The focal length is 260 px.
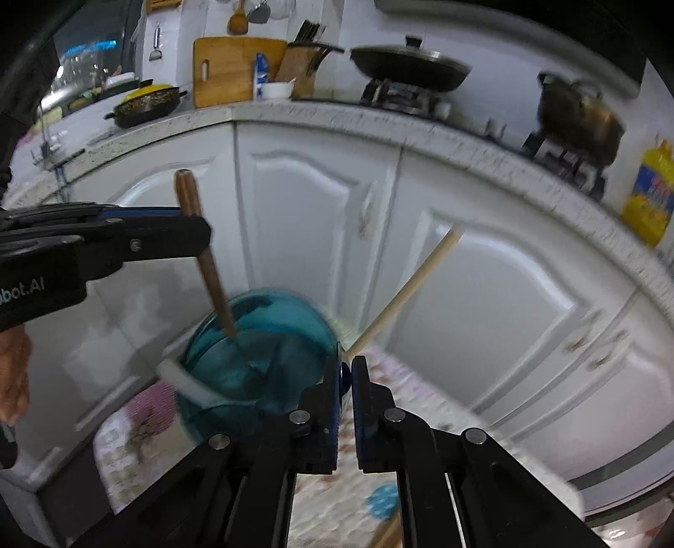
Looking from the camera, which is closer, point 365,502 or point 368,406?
point 368,406

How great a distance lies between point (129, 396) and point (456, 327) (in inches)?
37.45

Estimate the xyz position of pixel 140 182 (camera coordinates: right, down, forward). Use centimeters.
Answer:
(-42.9, -25.1, 39.5)

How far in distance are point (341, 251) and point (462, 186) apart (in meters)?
0.29

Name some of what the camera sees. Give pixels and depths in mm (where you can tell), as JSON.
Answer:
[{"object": "teal glass jar", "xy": [257, 358]}, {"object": "brown wooden-handled utensil", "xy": [205, 257], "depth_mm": 113}]

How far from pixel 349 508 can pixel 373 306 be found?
43.3cm

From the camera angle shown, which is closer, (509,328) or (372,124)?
(372,124)

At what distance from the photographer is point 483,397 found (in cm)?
50.4

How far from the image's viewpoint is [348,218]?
480 millimetres

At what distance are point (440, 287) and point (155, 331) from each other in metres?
0.75

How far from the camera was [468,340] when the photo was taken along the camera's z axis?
45.8cm

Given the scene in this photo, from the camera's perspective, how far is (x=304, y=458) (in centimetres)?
6.6

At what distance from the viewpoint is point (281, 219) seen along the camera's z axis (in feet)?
1.98

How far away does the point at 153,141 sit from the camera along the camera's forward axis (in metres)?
0.36

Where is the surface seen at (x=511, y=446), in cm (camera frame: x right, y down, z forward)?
(21.5, 18.3, 23.3)

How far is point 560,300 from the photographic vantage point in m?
0.30

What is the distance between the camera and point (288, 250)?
0.65 m

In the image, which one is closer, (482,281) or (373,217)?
(482,281)
